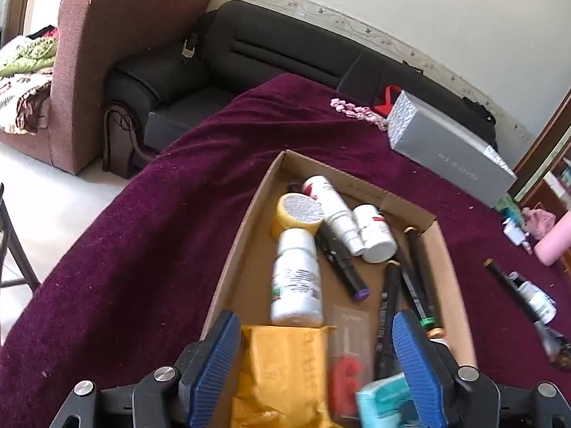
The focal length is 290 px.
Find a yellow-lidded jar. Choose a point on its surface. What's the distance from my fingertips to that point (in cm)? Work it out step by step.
Where the fingertips would meet: at (313, 317), depth ≈ 13.1 cm
Yellow-lidded jar: at (297, 210), depth ≈ 23.5 cm
Forward = object depth - fingertip depth = 23.5 - 13.1 = 10.4 cm
Right of the fingertips ≈ -1.3 cm
Down from the fingertips ≈ -6.0 cm
Distance = √(forward² + right² + down²) = √(10.4² + (-1.3)² + (-6.0)²) = 12.1 cm
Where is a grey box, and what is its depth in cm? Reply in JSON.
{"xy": [420, 132], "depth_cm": 49.1}
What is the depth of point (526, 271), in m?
0.460
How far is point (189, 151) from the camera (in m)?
0.270
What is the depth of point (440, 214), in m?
0.428
